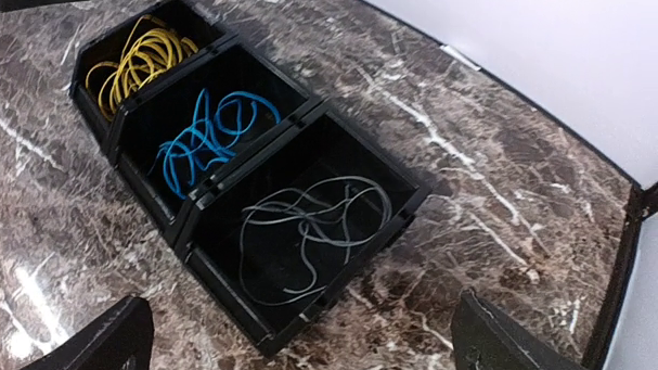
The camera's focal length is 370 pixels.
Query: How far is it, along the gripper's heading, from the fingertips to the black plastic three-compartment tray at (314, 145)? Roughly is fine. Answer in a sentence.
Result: In the gripper's forward direction, the gap from the tips to the black plastic three-compartment tray at (314, 145) measures 24 centimeters.
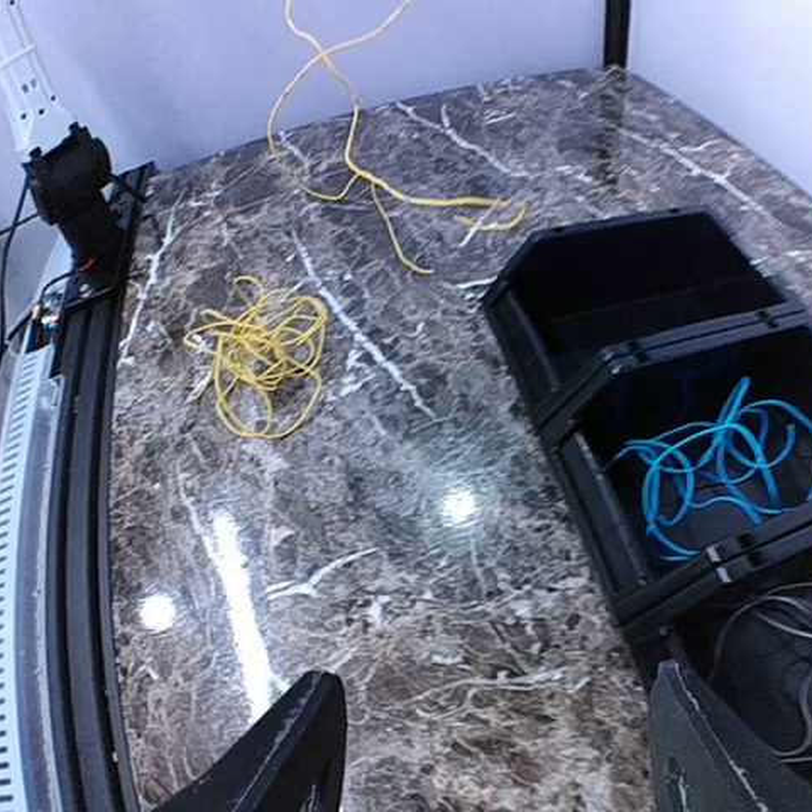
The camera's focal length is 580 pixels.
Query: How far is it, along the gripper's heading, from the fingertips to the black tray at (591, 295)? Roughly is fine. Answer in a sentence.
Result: In the gripper's forward direction, the gap from the tips to the black tray at (591, 295) measures 35 centimeters.
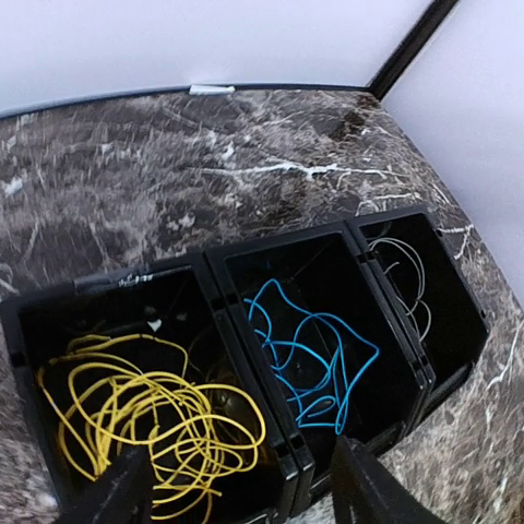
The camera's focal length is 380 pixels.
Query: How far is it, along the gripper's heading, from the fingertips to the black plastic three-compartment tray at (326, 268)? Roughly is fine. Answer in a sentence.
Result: In the gripper's forward direction, the gap from the tips to the black plastic three-compartment tray at (326, 268) measures 20 centimeters.
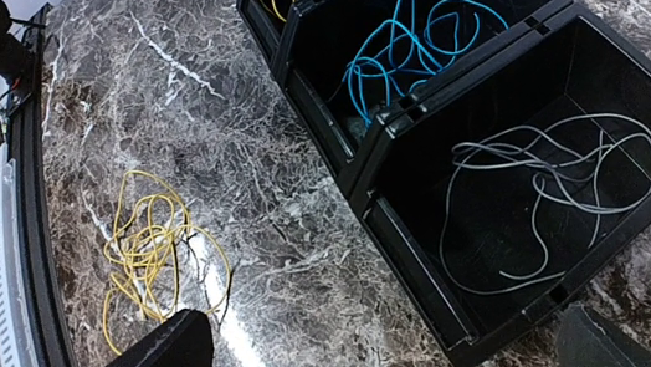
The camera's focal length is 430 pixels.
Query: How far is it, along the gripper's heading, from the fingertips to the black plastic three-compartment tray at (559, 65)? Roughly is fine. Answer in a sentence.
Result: In the gripper's forward direction, the gap from the tips to the black plastic three-compartment tray at (559, 65) measures 18 centimeters.
